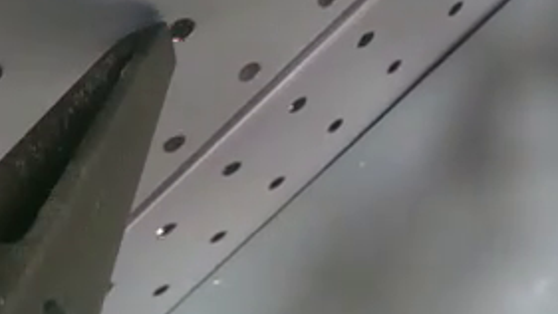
Estimate the real-world distance between pixel 189,114 and pixel 171,165. Use cm. -> about 1.7 cm
For pixel 189,114 and pixel 197,249, which is farther from the camera? -> pixel 197,249
Quick one: depth of pixel 414,90 (cm)? -> about 20.1 cm
